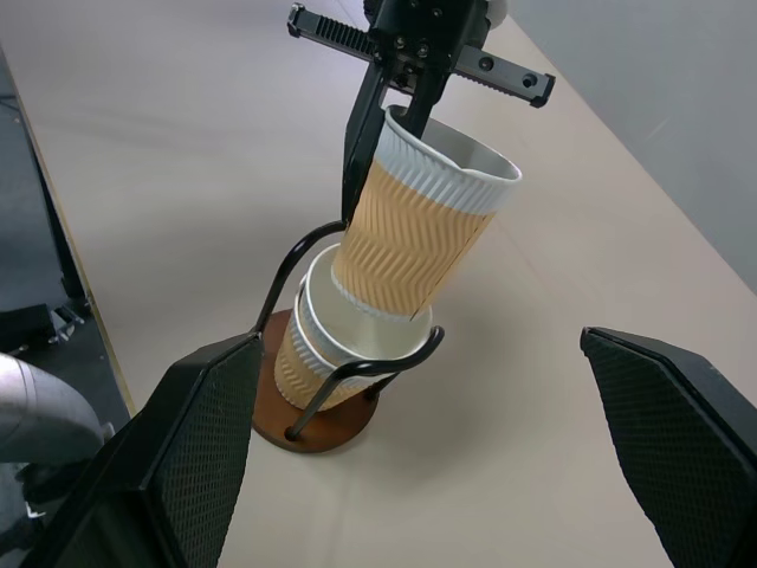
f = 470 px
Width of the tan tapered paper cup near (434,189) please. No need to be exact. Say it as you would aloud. two inches
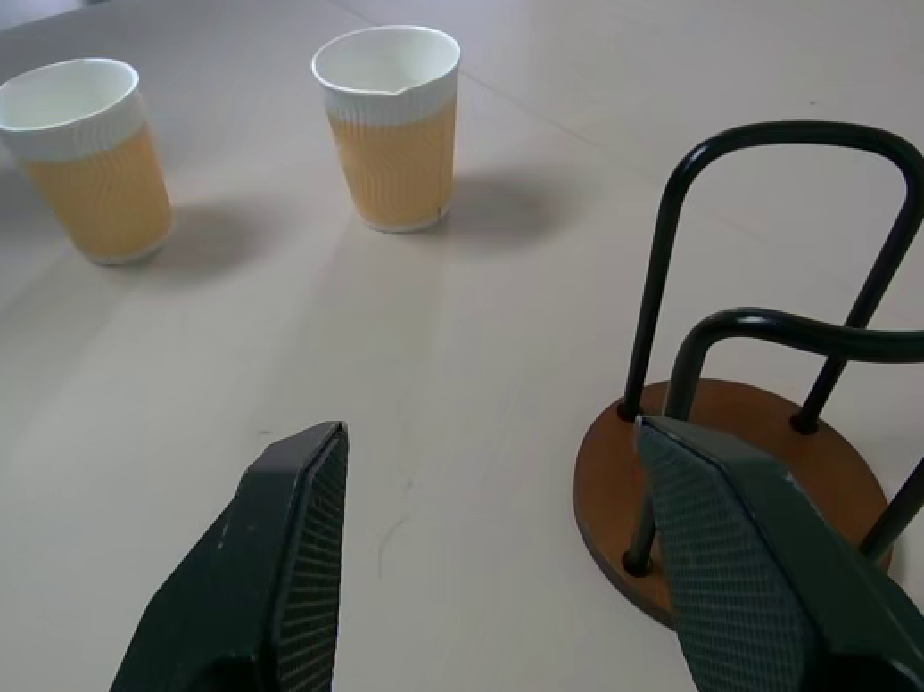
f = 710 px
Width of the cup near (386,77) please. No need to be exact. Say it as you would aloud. two inches
